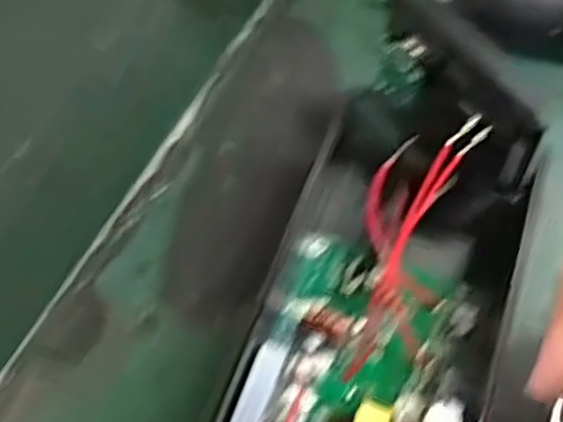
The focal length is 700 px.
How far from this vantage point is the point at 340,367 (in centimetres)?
31.7

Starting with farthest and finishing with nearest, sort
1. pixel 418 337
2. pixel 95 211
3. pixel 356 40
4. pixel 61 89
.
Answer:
pixel 61 89
pixel 95 211
pixel 356 40
pixel 418 337

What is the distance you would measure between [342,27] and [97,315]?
20.4 cm

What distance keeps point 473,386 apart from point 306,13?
0.230 meters

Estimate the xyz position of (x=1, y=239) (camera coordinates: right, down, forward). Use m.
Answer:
(-0.221, 0.020, 0.600)

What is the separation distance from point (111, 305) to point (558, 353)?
0.204m

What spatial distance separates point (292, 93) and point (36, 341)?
175 millimetres

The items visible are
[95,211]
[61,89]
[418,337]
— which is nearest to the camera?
[418,337]

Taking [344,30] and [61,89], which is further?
[61,89]

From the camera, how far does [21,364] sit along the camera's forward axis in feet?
1.105

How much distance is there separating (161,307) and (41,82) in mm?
1078

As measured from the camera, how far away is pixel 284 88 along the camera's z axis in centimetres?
38.7

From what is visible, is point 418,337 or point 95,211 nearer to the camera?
point 418,337

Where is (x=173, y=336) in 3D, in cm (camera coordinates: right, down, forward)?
(-4.8, 5.7, 34.1)

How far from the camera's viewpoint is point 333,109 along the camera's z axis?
38.9cm

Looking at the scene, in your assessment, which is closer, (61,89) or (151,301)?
(151,301)

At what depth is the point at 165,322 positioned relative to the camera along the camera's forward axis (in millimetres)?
343

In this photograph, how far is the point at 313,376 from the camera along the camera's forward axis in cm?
31.4

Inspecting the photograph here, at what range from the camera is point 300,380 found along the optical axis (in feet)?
1.027

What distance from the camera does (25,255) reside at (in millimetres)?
610

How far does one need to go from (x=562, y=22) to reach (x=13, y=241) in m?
0.459

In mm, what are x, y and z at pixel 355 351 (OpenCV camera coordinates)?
(35, 62, 319)

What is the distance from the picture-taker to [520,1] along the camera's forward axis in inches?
14.39
